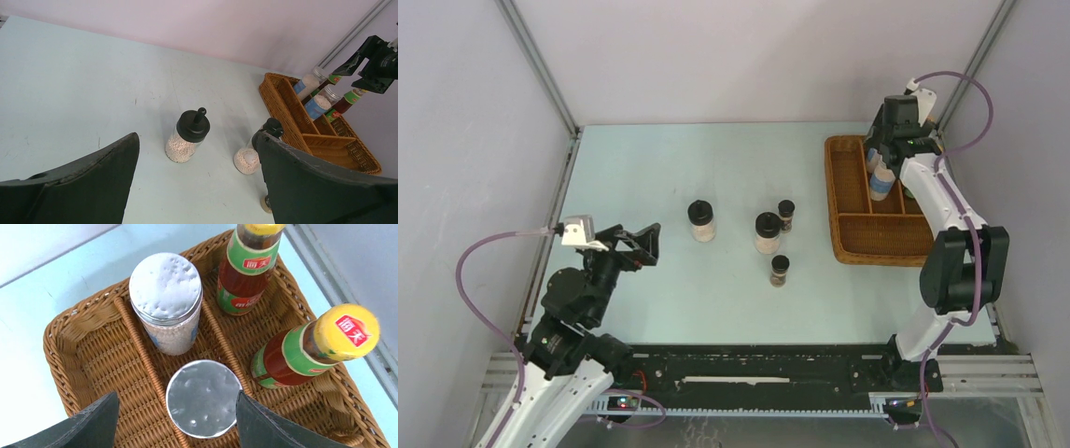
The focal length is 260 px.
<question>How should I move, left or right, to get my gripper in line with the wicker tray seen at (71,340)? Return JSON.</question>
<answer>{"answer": "left"}</answer>
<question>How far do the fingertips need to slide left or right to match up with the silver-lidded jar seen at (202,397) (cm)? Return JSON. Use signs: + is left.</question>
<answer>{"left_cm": -1.9}</answer>
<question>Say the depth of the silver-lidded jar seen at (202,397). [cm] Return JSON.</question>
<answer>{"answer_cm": 18.8}</answer>
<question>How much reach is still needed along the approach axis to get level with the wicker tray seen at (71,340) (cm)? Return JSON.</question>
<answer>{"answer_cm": 16.2}</answer>
